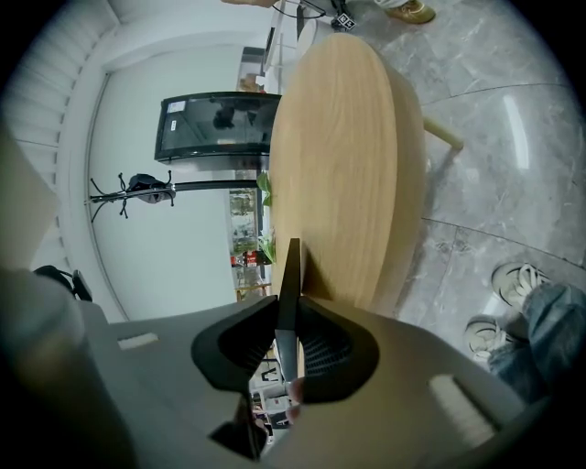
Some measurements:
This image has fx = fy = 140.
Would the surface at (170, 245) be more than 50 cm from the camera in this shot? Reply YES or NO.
YES
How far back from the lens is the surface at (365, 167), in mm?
~85 mm
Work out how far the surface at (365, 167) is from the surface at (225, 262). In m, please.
~1.457 m
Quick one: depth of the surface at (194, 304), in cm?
~129.8 cm
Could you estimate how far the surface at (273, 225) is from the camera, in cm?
~48.0 cm
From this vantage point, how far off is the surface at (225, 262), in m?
~1.308 m
